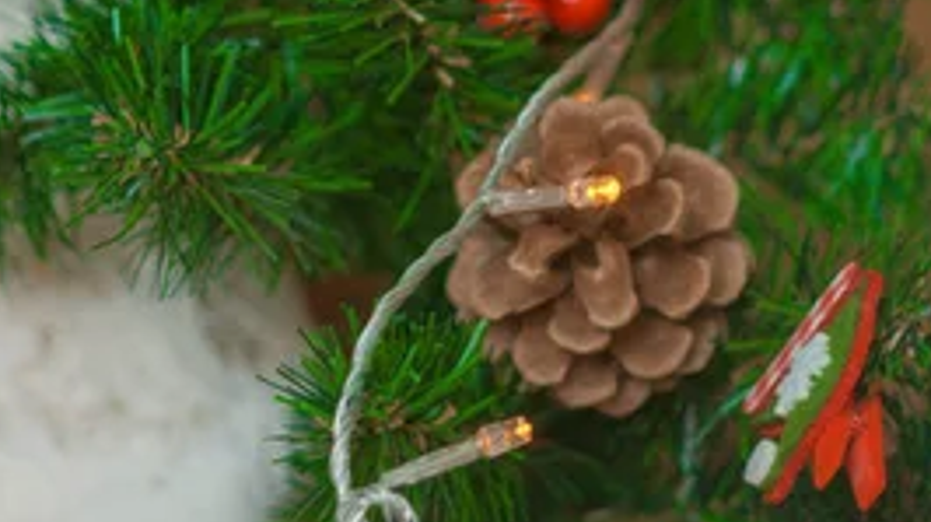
real length of the string light seen at 463,453? No need to be exact. Don't use digits. -> One inch
Quick check: width of the pine cone seen at 607,261? No need to be exact. Don't use digits. -> Two inches
Wider than 1.8 inches? I mean the red wooden ornament seen at 841,387. -> No
